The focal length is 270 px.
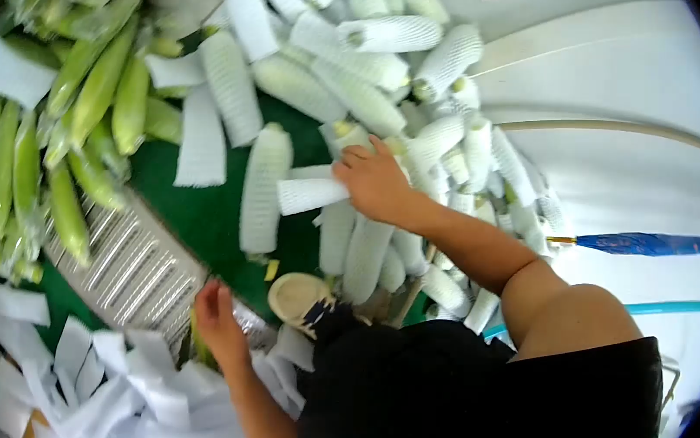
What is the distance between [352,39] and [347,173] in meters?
0.209

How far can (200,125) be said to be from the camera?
0.349 m

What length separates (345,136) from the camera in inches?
18.52

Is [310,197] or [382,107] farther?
[382,107]

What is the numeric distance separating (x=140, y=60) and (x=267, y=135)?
0.834 feet

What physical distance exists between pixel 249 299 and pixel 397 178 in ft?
1.143

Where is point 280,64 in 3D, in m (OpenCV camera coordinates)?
(-0.122, -0.277, 0.411)

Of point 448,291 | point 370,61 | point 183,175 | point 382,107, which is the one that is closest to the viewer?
point 183,175

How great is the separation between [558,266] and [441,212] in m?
0.558

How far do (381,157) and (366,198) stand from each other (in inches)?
2.63

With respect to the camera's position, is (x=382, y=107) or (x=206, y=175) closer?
(x=206, y=175)

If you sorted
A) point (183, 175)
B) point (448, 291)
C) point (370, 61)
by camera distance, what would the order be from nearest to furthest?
1. point (183, 175)
2. point (370, 61)
3. point (448, 291)

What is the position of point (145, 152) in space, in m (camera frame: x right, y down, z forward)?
(-0.379, -0.124, 0.378)

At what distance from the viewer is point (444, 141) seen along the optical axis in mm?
482

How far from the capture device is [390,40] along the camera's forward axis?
13.69 inches

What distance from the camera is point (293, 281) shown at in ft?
1.554

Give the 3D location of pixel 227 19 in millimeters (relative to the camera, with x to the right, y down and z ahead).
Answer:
(-214, -357, 339)

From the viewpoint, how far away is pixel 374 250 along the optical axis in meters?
0.490

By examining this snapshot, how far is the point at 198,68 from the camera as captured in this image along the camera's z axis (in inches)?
13.84

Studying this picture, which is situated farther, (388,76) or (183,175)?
(388,76)

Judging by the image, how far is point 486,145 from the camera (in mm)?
524

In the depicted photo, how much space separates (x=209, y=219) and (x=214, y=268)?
0.299 ft

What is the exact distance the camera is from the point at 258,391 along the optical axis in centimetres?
29.9
